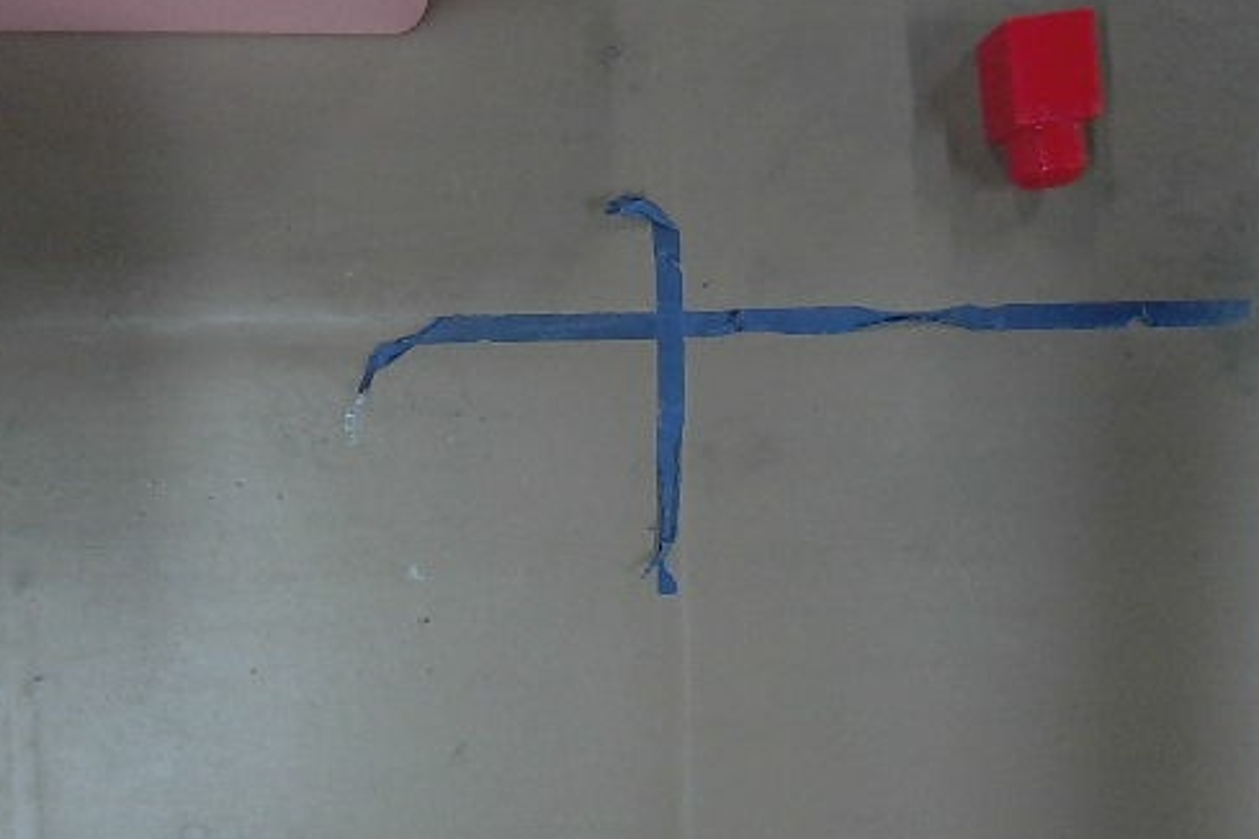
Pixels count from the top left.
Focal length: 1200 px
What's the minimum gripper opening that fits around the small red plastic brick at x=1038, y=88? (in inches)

1.6 inches

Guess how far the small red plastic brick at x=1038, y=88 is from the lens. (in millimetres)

413 millimetres

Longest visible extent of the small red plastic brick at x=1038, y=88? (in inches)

2.3 inches

